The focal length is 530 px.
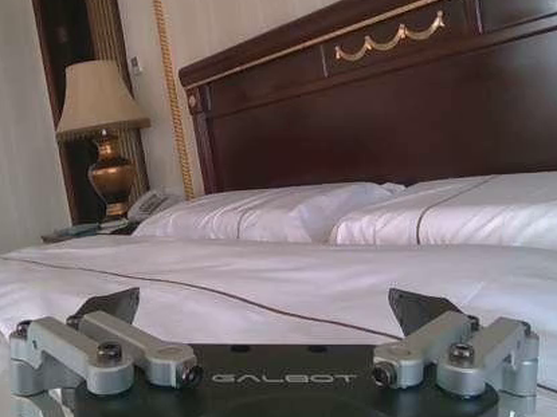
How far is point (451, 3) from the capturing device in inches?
48.50

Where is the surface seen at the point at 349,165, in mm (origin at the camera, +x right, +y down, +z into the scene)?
(208, -128, 1564)

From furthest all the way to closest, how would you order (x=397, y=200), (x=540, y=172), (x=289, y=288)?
(x=540, y=172) > (x=397, y=200) > (x=289, y=288)

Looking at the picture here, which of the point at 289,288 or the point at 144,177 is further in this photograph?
the point at 144,177

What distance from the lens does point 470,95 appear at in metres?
1.251

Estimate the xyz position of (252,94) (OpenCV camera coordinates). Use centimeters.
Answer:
(-8.9, -39.7, 180.6)

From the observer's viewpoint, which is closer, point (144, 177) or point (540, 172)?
point (540, 172)

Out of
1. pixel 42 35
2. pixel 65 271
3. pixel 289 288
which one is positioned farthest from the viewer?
pixel 42 35

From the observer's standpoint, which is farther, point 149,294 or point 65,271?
point 65,271

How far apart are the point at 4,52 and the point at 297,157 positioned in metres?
2.450

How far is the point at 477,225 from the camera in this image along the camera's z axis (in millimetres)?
827

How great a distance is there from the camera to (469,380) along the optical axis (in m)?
0.122

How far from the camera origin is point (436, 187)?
3.711 ft

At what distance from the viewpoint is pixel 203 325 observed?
0.529 meters

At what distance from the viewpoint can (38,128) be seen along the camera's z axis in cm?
329.9

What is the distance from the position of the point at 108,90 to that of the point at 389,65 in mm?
1311

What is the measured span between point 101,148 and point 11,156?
1231 mm

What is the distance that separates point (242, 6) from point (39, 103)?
6.830 ft

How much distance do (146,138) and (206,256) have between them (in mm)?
1849

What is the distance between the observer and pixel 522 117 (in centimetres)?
117.8

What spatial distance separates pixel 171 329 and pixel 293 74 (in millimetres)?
1245

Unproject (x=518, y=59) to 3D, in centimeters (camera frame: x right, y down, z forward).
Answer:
(52.0, -32.5, 115.7)

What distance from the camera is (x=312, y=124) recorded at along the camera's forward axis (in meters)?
1.633
